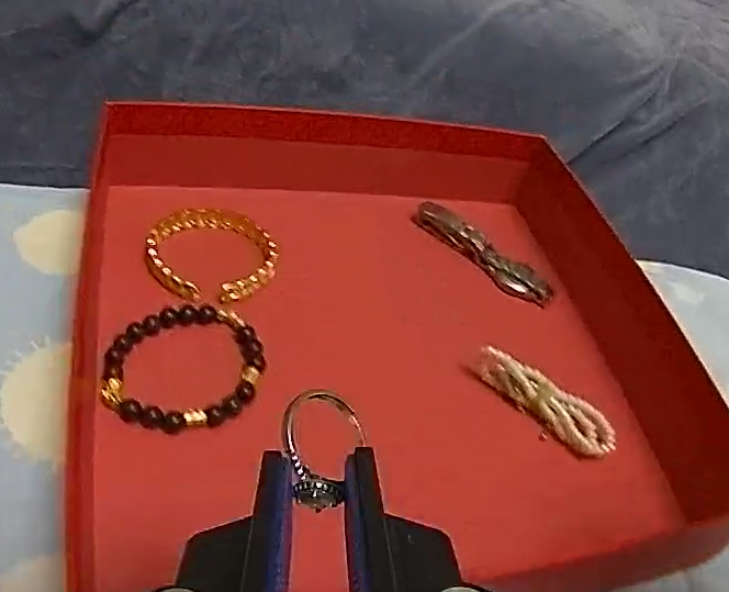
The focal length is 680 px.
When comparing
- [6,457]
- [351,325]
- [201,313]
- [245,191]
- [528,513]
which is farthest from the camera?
[245,191]

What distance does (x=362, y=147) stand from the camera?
35.1 centimetres

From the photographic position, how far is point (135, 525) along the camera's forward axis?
0.207 metres

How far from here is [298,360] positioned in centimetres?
27.7

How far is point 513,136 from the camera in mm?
369

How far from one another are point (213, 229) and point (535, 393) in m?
0.168

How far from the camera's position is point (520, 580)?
7.17 inches

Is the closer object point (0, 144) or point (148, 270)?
point (148, 270)

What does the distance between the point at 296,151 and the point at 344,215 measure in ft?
0.137

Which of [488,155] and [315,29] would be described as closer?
[488,155]

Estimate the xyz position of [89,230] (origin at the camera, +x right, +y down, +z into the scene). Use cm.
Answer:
(-10.3, -2.5, 24.1)

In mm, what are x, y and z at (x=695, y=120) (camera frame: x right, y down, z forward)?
(444, -234, 812)

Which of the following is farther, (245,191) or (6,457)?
(245,191)

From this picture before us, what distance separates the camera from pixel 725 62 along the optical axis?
82.7 cm

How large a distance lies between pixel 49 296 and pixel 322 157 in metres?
0.155

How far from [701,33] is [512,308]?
31.07 inches

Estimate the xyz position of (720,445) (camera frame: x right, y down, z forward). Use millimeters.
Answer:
(145, 59, 244)

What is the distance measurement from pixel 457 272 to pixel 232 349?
12.7cm

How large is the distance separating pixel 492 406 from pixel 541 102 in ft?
1.928

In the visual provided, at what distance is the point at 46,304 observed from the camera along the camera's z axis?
266 millimetres

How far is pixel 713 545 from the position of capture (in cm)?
22.5

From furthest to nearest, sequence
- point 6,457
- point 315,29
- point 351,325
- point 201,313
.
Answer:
point 315,29 → point 351,325 → point 201,313 → point 6,457

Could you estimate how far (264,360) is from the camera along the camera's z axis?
0.266 metres
